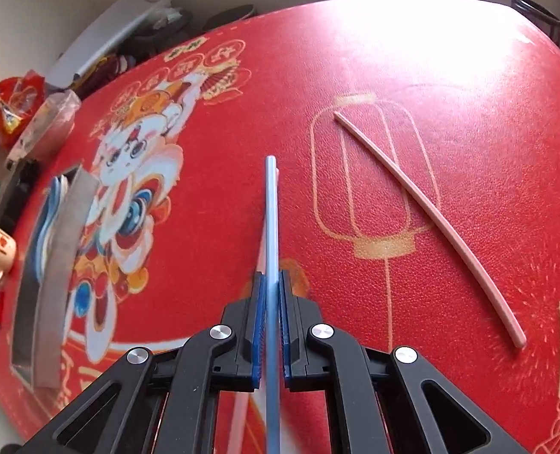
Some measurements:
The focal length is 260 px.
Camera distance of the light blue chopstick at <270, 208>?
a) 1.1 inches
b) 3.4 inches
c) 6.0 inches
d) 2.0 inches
c)
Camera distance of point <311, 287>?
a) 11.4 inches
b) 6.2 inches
b)
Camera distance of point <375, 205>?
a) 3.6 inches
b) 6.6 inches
b)
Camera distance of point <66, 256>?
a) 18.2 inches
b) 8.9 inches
b)
